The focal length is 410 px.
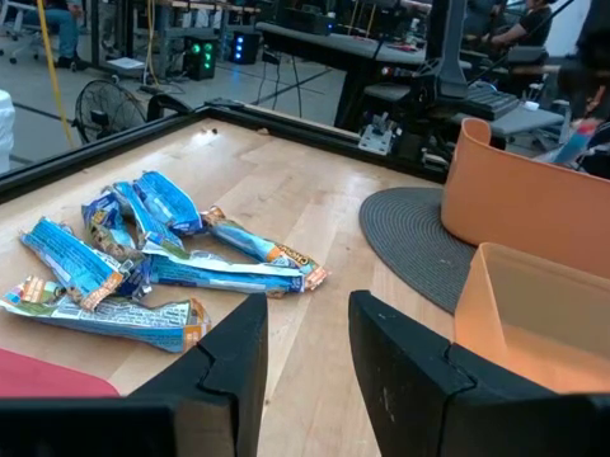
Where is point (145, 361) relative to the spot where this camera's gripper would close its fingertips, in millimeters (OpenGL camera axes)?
(-101, -63, -140)

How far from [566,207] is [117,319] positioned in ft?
1.45

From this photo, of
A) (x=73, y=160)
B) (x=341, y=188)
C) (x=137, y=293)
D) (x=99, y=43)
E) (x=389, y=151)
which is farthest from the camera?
(x=99, y=43)

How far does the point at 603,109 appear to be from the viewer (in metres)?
0.45

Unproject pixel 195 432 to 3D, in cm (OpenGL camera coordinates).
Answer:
(-1.1, -2.0, -3.9)

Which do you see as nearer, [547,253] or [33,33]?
[547,253]

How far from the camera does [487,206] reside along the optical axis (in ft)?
1.56

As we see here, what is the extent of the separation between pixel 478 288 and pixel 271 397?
169mm

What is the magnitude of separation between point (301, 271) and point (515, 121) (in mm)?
871

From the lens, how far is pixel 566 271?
0.35 metres

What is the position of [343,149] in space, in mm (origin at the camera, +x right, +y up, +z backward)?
(64, 135, -712)

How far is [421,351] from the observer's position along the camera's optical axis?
0.07 meters

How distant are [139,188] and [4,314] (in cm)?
18.8

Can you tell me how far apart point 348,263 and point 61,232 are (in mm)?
257

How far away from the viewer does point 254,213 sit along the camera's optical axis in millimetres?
460

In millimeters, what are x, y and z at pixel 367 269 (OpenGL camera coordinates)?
(60, -41, -409)

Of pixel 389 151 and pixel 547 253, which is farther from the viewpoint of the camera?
pixel 389 151

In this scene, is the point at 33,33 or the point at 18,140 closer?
the point at 18,140

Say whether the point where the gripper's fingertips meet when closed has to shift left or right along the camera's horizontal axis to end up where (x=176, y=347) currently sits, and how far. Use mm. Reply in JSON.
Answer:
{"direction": "left", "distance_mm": 82}

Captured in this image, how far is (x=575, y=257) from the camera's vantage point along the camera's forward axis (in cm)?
46.7

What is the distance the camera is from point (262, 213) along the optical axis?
0.46 meters

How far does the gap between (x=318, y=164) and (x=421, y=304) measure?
328 millimetres

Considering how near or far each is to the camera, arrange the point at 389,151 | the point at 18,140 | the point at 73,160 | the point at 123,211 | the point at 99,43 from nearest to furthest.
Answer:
the point at 123,211, the point at 73,160, the point at 389,151, the point at 18,140, the point at 99,43

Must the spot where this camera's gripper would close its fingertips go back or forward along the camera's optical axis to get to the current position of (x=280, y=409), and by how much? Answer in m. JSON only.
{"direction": "forward", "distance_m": 0.136}

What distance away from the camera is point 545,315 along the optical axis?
365 millimetres

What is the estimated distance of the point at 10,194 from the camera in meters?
0.37

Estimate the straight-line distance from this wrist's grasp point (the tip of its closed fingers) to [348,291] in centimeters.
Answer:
26.4
